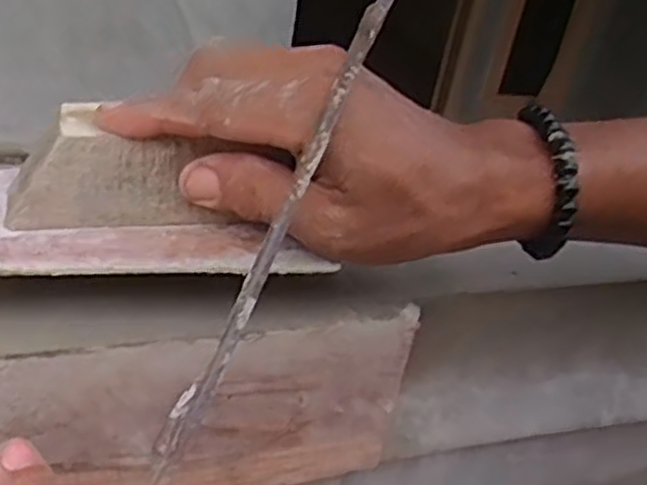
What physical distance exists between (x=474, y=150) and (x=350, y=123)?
5.5 cm

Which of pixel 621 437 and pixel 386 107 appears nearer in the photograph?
pixel 386 107

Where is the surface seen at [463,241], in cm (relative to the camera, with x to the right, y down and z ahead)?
(5.1, 0.0, 29.5)

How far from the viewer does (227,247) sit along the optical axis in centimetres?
29.3

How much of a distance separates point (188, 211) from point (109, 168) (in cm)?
3.5

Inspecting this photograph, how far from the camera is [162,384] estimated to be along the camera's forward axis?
30.8 cm

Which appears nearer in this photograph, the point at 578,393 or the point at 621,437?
the point at 578,393

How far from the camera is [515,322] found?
0.381m

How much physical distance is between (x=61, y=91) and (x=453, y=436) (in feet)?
0.859

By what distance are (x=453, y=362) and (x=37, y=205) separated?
21.4 cm

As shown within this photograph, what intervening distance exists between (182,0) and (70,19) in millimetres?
47

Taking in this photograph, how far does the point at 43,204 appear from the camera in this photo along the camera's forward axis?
0.277 metres

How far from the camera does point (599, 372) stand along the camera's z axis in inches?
16.74

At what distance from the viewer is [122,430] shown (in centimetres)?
31.6

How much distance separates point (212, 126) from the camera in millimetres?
263

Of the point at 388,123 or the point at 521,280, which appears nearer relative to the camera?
the point at 388,123

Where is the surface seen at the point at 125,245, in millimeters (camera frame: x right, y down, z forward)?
(-75, 1, 282)

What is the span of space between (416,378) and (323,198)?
13.9 cm

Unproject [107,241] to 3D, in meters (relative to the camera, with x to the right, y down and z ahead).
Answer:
(-0.082, 0.000, 0.283)

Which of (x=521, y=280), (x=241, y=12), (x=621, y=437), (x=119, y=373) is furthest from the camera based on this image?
(x=621, y=437)

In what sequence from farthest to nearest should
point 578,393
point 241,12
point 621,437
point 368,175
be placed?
point 621,437 → point 578,393 → point 241,12 → point 368,175

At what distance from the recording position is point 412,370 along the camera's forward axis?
1.227ft

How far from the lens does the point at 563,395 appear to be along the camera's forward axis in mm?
421
